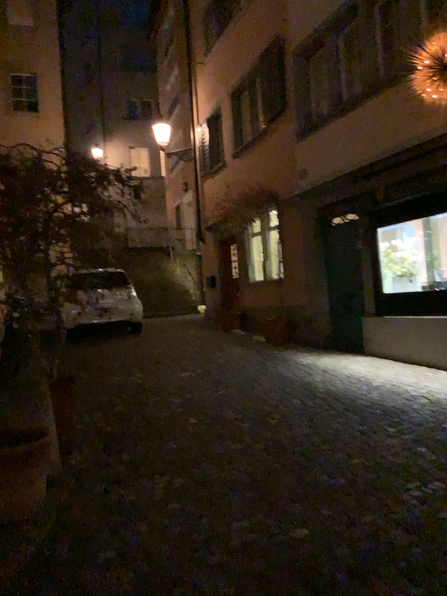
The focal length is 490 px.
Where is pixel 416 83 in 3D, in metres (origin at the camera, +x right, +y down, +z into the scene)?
(1.81, -1.93, 4.60)

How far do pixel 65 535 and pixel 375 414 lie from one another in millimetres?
2748

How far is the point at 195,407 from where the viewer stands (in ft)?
16.3

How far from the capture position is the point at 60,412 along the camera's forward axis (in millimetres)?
3727

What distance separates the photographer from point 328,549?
2.36 m

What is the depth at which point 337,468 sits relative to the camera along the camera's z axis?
3289 mm

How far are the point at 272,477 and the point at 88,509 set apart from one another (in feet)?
3.79

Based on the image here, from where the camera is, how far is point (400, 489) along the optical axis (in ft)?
9.43

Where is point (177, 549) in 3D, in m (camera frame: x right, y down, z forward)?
(-0.23, 1.29, 2.47)

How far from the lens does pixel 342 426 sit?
4098 mm

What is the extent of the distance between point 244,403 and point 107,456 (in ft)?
5.30

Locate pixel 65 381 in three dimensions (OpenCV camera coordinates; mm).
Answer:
(-1215, 698, 3822)

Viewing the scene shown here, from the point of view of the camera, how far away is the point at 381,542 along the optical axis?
2.37 meters

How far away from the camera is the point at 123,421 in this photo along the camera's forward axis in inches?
186

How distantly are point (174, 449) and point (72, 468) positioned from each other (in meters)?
0.78

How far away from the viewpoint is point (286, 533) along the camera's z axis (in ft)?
8.23
